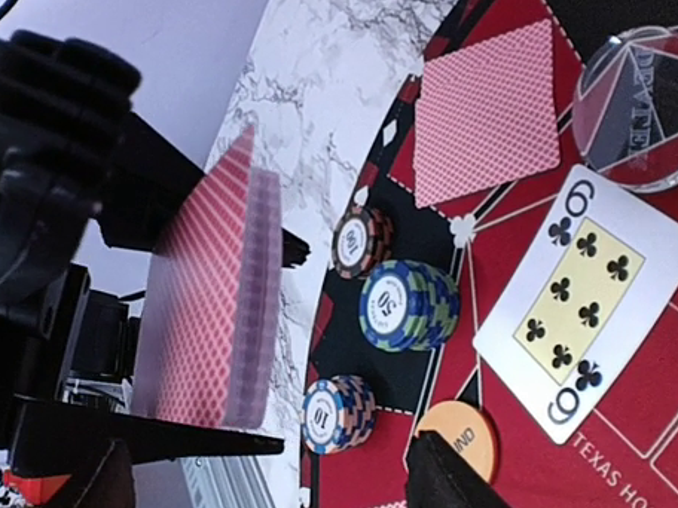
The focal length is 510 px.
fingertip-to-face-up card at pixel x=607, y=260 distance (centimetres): 14
